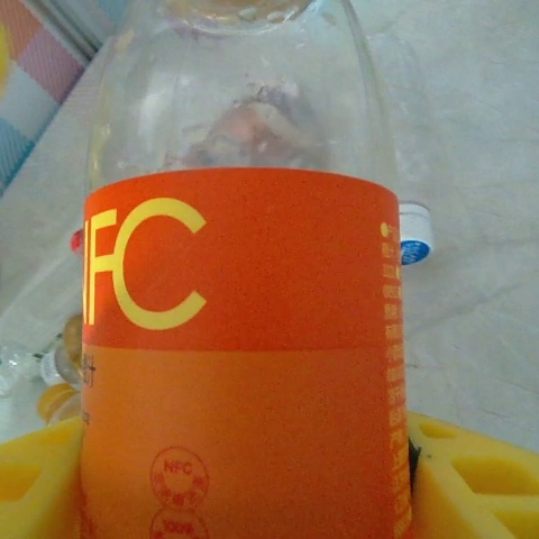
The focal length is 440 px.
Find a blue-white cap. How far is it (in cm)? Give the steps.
Pixel: (416, 219)
Edge pixels: (415, 204), (418, 262)
Apparent size = √((418 - 415)² + (262 - 204)²) = 58 px
Real size ≈ 3.2 cm
Distance from the camera = focal length × real size / apparent size = 440 × 3.2 / 58 = 24.3 cm
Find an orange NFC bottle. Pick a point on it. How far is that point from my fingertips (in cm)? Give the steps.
Where the fingertips would meet: pixel (244, 437), depth ≈ 9.3 cm
Orange NFC bottle: pixel (246, 418), depth ≈ 5.4 cm
Ahead = object depth - fingertip depth = 5.4 - 9.3 = -3.9 cm
Right of the fingertips ≈ 0.0 cm
Down from the fingertips ≈ -1.7 cm
Straight-line distance = √(ahead² + right² + down²) = √((-3.9)² + 0.0² + (-1.7)²) = 4.3 cm
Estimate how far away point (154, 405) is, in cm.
5.7
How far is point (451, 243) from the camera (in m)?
0.258
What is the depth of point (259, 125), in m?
0.064
